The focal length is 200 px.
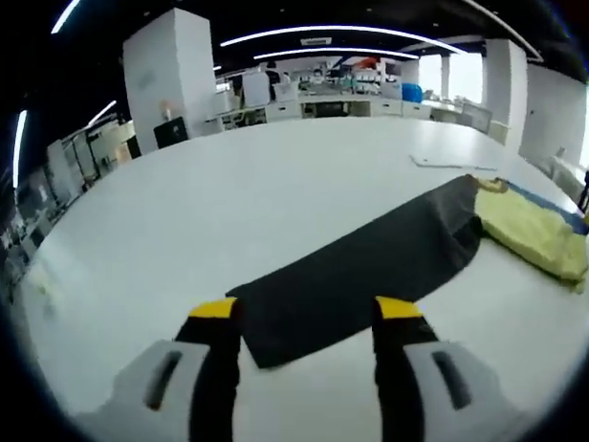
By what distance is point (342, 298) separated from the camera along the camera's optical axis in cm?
16.9

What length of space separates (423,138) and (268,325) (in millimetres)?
690

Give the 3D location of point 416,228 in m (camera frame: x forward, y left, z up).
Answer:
(0.224, -0.155, -0.010)

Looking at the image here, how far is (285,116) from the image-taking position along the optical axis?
203.1 centimetres

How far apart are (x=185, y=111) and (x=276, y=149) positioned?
6.919 ft

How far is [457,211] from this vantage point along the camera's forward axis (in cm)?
22.9

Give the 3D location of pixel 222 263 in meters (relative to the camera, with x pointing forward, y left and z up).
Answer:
(0.223, 0.085, -0.050)

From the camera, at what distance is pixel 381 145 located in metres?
0.482

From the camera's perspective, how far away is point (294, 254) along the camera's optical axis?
0.728ft

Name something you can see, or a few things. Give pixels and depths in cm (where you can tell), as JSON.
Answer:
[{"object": "white pillar", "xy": [171, 77], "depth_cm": 159.5}, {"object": "thin white sheet", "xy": [453, 162], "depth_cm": 37.2}, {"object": "white table", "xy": [229, 202], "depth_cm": 33.3}, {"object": "dark grey sheet", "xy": [372, 264], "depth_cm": 19.3}, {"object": "blue sheet", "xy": [556, 208]}, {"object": "crumpled yellow garment", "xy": [530, 235]}]

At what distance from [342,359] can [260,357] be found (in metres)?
0.065

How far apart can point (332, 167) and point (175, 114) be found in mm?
2405

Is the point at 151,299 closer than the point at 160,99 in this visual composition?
Yes

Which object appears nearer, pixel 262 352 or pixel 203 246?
pixel 262 352

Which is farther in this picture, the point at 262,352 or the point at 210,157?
the point at 210,157

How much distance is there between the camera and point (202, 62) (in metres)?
1.954

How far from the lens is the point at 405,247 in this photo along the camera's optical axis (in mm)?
203

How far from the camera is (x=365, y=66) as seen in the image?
4.699 meters
